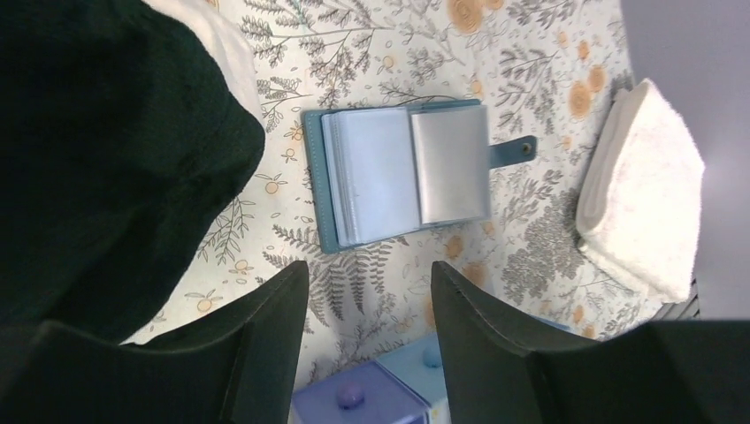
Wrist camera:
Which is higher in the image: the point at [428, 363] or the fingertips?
the fingertips
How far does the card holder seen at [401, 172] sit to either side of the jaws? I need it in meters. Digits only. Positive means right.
0.021
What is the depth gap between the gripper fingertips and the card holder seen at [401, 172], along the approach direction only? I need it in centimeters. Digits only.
13.1
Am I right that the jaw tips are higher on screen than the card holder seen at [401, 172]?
no
